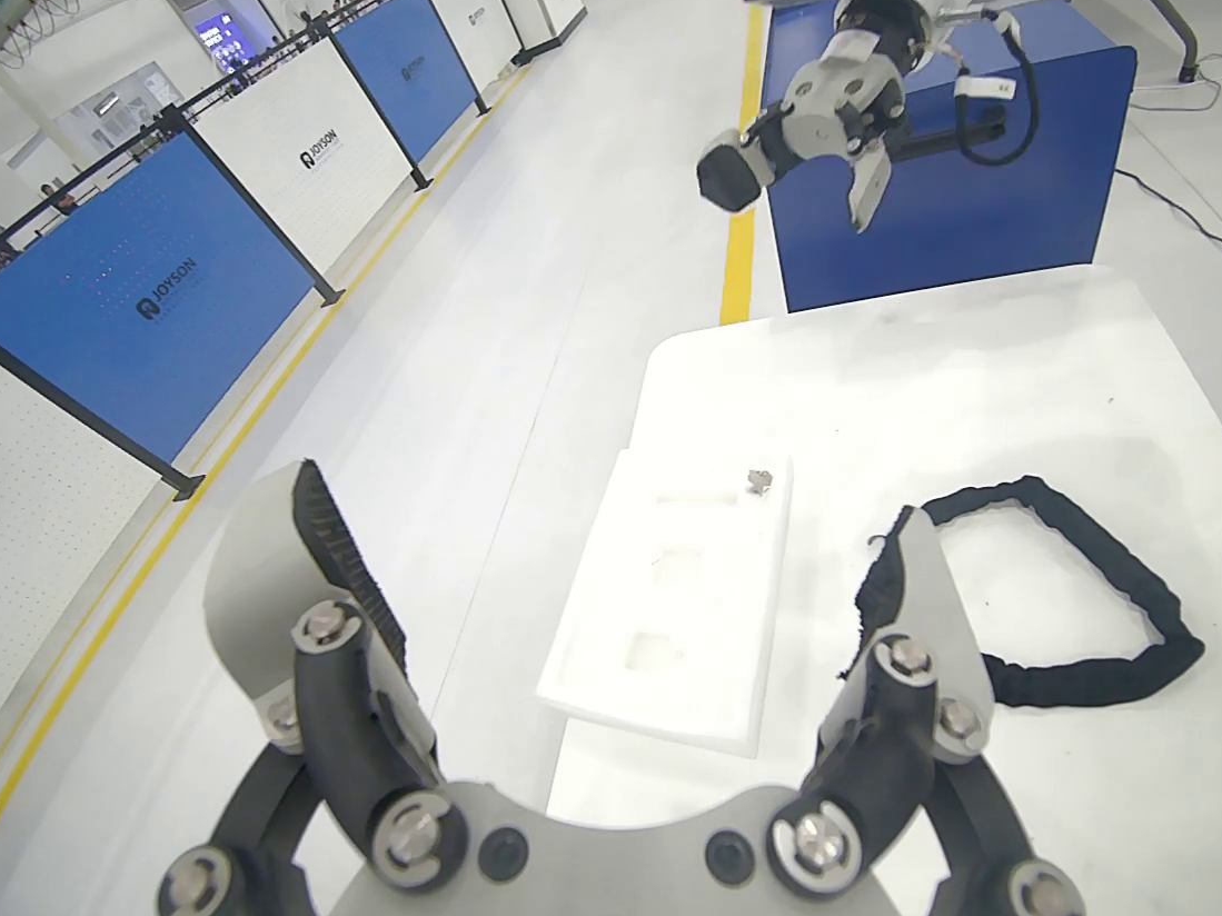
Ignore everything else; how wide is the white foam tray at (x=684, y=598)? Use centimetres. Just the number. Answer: 20.4
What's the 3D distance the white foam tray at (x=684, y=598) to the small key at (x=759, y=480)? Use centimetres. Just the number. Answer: 14.5
